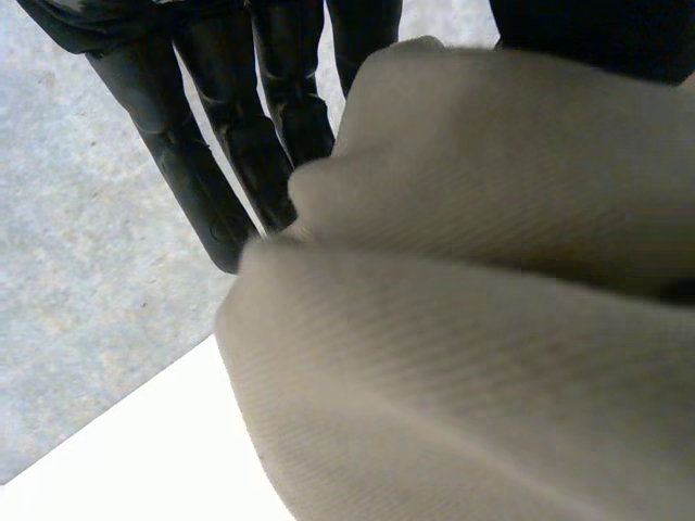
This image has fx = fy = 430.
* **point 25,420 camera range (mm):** 572
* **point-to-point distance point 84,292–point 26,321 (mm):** 75
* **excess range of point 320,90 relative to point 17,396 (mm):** 147
